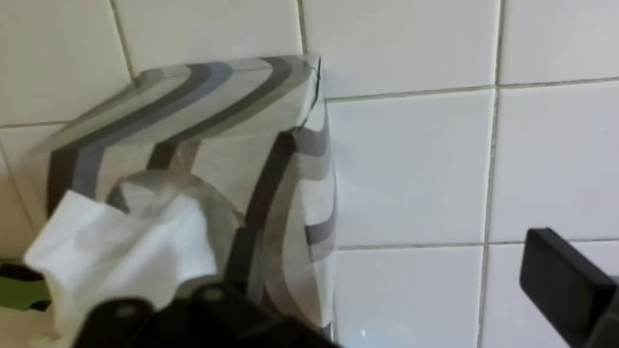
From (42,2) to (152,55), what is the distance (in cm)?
7.1

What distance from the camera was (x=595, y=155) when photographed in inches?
12.19

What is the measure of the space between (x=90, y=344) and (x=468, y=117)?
262 mm

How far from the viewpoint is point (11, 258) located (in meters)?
0.39

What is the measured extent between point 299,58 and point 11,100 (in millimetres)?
200

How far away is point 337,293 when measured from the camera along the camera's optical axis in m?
0.38

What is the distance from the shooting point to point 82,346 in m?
0.10

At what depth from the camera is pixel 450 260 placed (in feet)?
1.16

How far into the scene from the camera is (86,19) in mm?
300

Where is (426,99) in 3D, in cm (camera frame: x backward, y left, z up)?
(-30.3, -7.1, 4.5)

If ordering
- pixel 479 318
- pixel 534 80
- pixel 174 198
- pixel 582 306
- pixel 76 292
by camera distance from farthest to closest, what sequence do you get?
pixel 479 318
pixel 534 80
pixel 174 198
pixel 76 292
pixel 582 306

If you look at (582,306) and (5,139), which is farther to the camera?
(5,139)

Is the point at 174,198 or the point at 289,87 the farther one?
the point at 289,87

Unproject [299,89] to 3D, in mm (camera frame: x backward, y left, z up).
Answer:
(-229, 5, 39)

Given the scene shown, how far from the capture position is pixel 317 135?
0.22 metres

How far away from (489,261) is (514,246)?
0.02 metres

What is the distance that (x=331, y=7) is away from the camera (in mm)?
285

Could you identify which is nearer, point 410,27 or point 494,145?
point 410,27

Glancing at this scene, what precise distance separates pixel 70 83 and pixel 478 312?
0.33 meters

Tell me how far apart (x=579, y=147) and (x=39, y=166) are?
0.30 m

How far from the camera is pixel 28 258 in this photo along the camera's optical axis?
167 mm

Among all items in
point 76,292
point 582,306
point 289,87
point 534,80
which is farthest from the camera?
point 534,80

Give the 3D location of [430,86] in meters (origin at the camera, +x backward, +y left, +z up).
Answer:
(-0.299, -0.073, 0.053)
